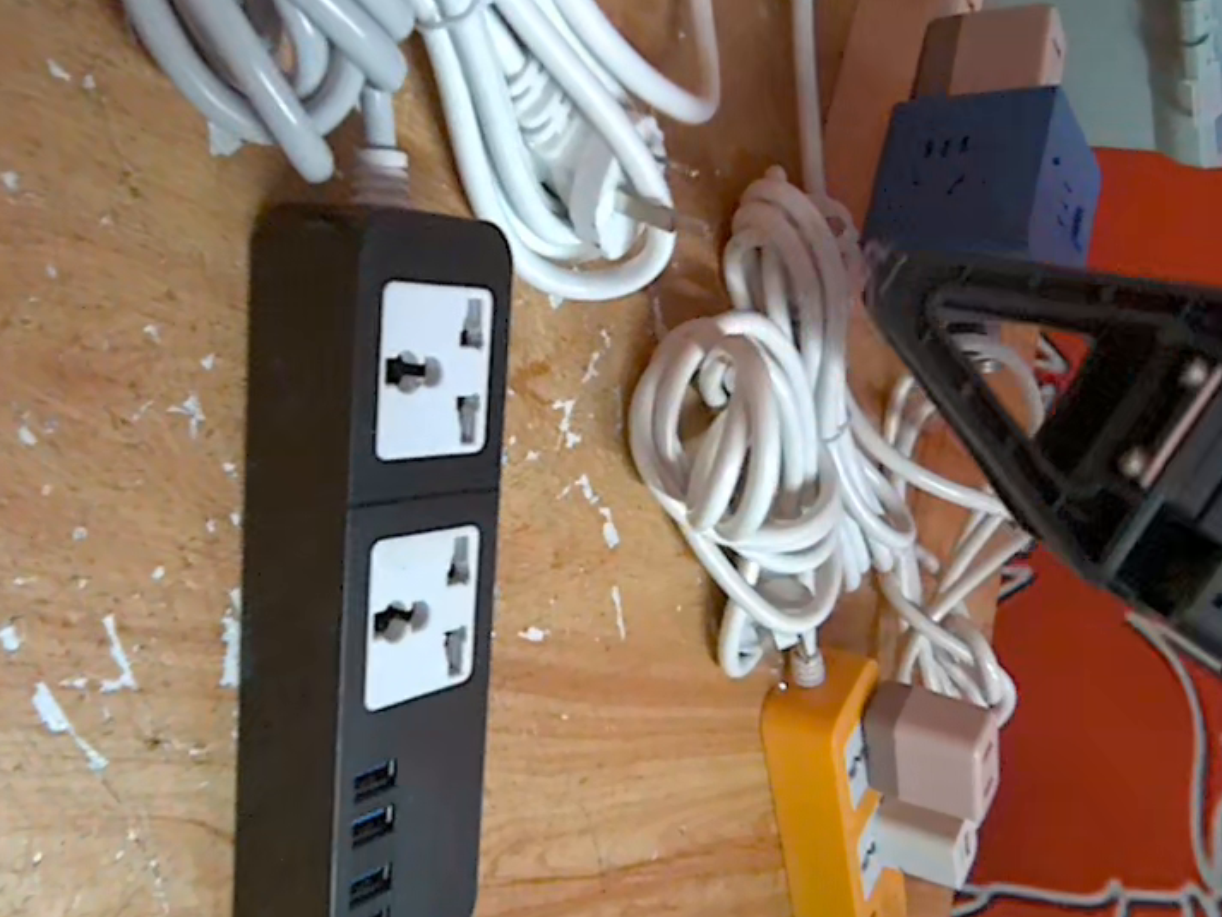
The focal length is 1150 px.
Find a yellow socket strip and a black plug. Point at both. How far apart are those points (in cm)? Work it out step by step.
Yellow socket strip: pixel (816, 722), depth ≈ 43.9 cm
Black plug: pixel (383, 293), depth ≈ 22.7 cm
Gap in the image plane ≈ 19.0 cm
Depth gap = 43.9 - 22.7 = 21.2 cm
Distance = √(gap in the image plane² + depth gap²) = √(19.0² + 21.2²) = 28.5 cm
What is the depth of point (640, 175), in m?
0.28
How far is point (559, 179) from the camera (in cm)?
28.5
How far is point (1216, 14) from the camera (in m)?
0.44
